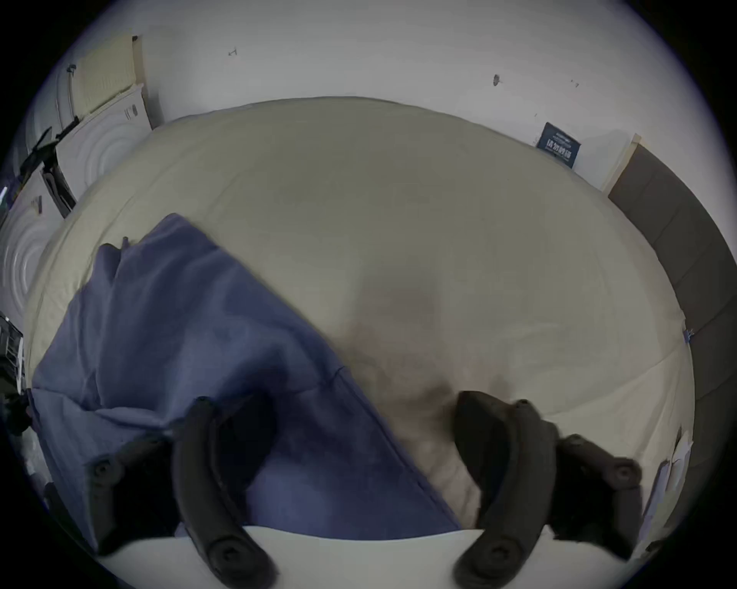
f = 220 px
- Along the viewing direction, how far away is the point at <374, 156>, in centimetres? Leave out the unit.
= 22.7
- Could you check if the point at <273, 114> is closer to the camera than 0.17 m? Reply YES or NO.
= NO
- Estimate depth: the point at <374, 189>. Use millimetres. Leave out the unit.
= 185
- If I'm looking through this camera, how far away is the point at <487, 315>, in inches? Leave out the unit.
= 4.9
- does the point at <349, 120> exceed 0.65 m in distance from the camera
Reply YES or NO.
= NO
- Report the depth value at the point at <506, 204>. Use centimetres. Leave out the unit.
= 20.2
